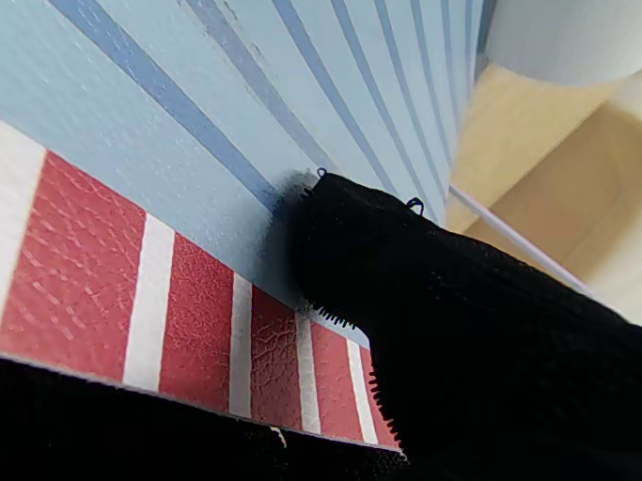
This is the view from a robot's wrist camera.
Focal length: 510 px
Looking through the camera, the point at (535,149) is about 46.9 cm away.
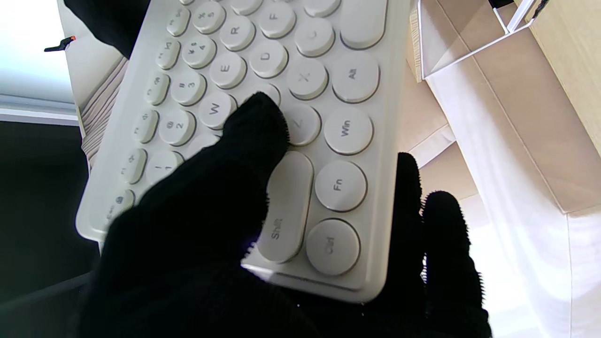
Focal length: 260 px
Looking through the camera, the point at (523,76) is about 37.7 cm away.
